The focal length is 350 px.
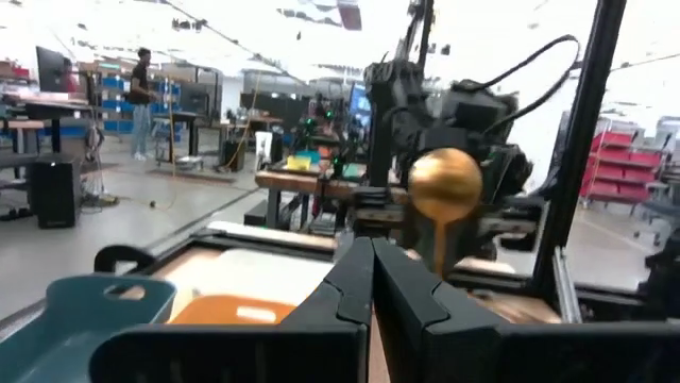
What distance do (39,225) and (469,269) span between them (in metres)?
3.525

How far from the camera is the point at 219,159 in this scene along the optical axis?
5.381 meters

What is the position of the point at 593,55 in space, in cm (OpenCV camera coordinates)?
(44.2, -24.3, 59.9)

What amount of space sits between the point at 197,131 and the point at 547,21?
5108mm

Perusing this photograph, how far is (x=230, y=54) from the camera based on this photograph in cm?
508.7

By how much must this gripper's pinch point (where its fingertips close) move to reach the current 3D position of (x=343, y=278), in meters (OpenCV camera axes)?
(-0.010, -0.001, -0.034)

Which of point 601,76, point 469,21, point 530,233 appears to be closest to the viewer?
point 530,233

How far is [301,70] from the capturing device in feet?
16.612

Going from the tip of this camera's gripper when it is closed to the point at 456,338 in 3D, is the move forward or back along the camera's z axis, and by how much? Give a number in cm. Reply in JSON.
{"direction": "back", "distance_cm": 6.1}

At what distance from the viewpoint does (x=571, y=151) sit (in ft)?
2.084

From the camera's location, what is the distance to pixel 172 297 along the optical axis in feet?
1.297

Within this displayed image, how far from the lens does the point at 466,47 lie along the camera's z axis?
4593mm

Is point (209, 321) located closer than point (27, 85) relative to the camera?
Yes

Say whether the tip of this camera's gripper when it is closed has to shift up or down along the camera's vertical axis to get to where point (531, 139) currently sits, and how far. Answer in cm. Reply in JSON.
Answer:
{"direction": "up", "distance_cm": 62.1}

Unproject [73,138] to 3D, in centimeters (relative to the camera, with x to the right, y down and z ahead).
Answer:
(-293.5, -60.6, 372.6)

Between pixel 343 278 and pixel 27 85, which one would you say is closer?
pixel 343 278

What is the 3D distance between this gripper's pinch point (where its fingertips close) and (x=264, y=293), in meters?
0.352

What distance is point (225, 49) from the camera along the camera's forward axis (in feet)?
16.634

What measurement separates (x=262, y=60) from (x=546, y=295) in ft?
16.909

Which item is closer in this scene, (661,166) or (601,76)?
(601,76)

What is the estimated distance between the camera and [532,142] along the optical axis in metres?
3.783

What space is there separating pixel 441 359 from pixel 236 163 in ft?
18.633

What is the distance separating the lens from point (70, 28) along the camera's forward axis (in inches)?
184.10

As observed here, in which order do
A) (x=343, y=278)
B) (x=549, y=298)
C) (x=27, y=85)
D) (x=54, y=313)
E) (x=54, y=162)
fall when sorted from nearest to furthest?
(x=343, y=278)
(x=54, y=313)
(x=549, y=298)
(x=54, y=162)
(x=27, y=85)

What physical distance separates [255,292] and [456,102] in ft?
1.060

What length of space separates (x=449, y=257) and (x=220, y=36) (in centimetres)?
561.3

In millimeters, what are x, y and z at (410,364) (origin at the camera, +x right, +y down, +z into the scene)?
(14, 34, 68)
